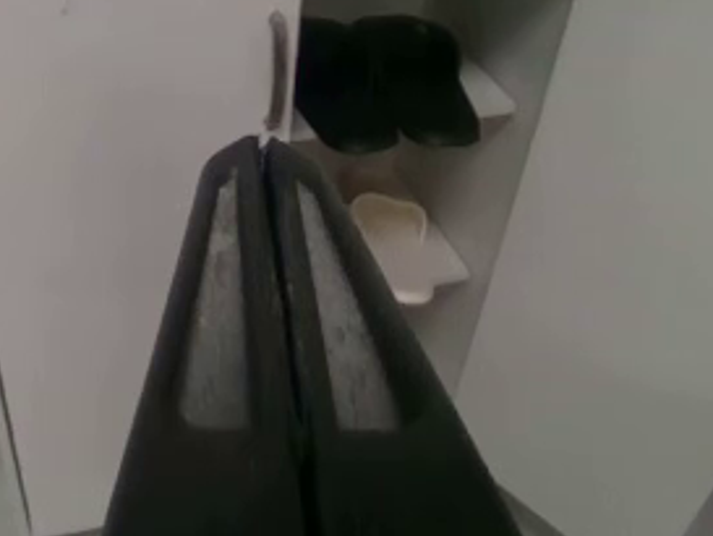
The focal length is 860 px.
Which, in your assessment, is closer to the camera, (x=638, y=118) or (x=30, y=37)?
(x=30, y=37)

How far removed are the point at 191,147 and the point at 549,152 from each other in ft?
1.010

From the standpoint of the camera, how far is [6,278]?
23.05 inches

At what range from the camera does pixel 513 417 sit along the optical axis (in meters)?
0.905

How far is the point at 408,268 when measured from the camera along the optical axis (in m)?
0.891

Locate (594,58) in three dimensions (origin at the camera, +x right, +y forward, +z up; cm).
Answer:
(17.3, 66.8, 15.6)

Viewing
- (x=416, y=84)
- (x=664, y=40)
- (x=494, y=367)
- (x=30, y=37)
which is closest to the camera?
(x=30, y=37)

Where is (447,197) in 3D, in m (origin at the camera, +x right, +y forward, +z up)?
(0.091, 0.923, 0.075)

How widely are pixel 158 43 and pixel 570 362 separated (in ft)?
1.603

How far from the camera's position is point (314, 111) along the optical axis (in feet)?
2.309

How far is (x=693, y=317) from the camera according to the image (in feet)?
2.351

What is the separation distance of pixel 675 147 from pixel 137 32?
0.393 m

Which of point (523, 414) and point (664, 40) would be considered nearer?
point (664, 40)

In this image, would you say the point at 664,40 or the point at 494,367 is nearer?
the point at 664,40

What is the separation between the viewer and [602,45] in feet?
2.168

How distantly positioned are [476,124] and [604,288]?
0.568 feet

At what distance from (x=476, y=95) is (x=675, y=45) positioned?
0.199 m

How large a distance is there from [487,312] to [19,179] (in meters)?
0.483

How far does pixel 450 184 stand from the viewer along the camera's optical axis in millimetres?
914

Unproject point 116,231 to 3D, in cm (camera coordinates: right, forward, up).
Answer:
(-17.4, 60.1, 2.6)

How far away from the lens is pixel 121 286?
2.096ft

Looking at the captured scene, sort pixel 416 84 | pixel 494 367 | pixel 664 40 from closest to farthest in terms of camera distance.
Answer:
pixel 664 40, pixel 416 84, pixel 494 367

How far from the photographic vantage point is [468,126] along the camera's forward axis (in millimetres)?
724
